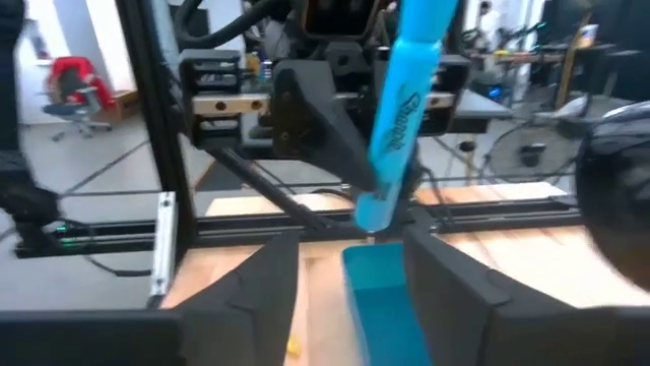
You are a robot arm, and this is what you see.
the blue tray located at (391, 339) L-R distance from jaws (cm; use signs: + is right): +6.9
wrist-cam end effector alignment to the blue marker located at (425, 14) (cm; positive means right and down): +2.2, -7.0
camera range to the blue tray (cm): 38.2
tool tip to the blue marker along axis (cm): 2.1
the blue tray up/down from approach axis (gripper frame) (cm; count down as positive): +24.6
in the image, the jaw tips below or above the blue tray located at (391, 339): above
